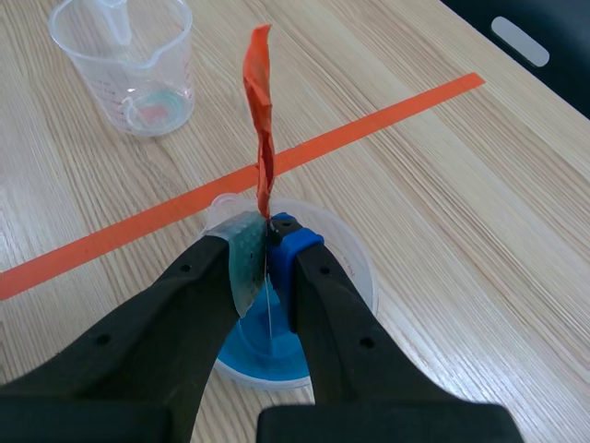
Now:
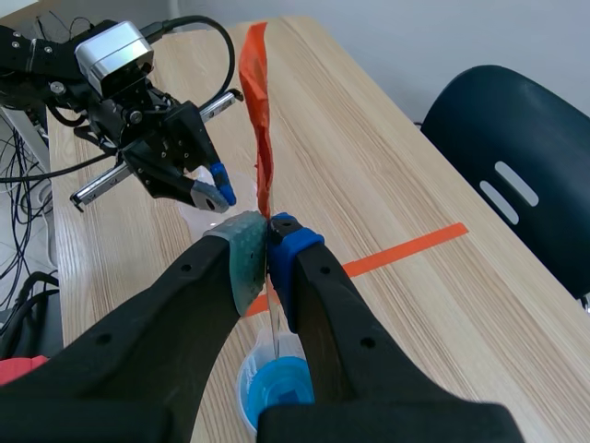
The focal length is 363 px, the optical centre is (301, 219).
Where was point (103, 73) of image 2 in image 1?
out of view
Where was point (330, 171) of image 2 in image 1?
[294, 21]
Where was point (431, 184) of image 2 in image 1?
[429, 31]
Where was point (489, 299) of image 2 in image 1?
[525, 158]
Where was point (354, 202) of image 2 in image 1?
[332, 55]
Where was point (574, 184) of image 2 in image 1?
out of view
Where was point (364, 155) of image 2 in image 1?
[337, 1]
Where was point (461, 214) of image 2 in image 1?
[472, 63]
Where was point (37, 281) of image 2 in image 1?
out of view
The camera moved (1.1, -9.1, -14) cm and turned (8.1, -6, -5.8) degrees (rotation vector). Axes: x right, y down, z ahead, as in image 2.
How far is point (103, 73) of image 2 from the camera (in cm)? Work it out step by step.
Same point in image 1: out of view, so can't triangulate
Depth by eye ~ 22.4 cm
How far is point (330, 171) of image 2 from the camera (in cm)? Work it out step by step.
Same point in image 1: (294, 21)
Lens distortion: small
Without the rotation = (294, 21) rotated by (-8.1, 6, 5.8) degrees = (348, 84)
Disparity in y = 84 - 171 = -87 px
Pixels from centre = 84 - 219 = -135 px
Depth = (focal length * move down - pixels from centre * move ahead) / disparity = (363 * (-9.1) - (-135) * (-14)) / (-87) = (-3303.3 - 1890) / (-87) = -5193.3 / (-87) = 59.7 cm
